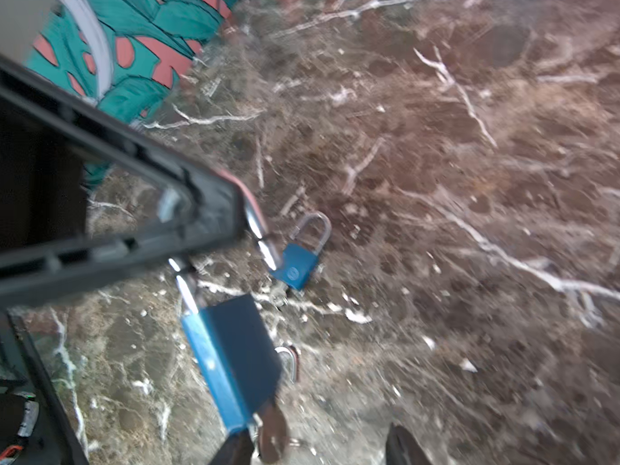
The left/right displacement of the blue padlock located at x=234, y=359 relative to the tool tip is 2.2 centimetres left.
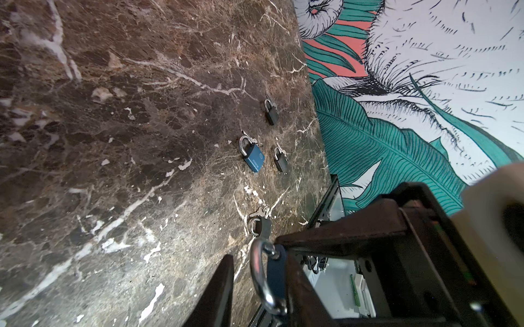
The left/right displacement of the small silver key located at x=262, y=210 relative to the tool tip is 1.4 centimetres right.
